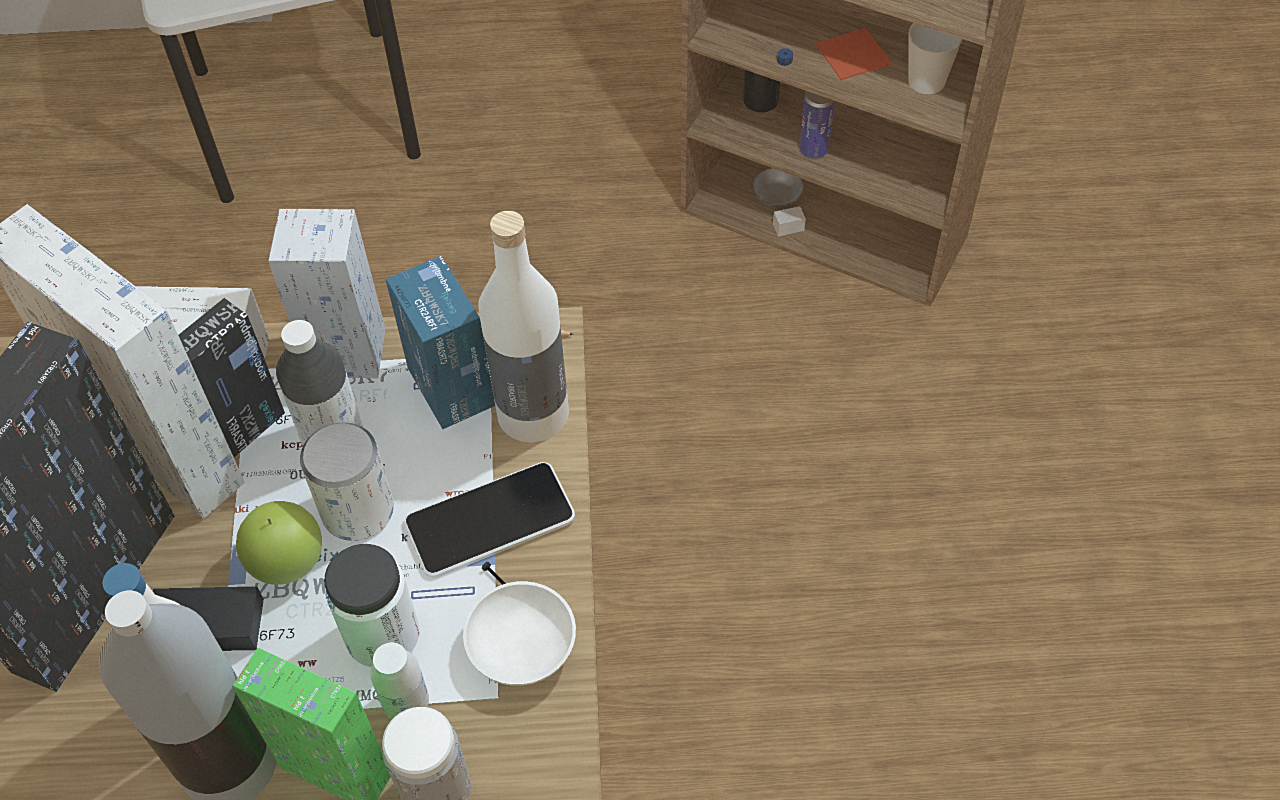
depth of the surface at (636, 702): 2.3 m
the bottle at (314, 381) depth estimate: 1.4 m
measured depth of the box at (441, 341): 1.4 m
distance the box at (441, 341) to the surface at (142, 435): 0.3 m
point-to-point distance the surface at (519, 517)–the surface at (1166, 774): 1.3 m
the surface at (278, 650) distance from lens: 1.4 m
viewer distance to the surface at (809, 782): 2.3 m
the surface at (903, 166)–the bottle at (314, 381) distance: 1.5 m
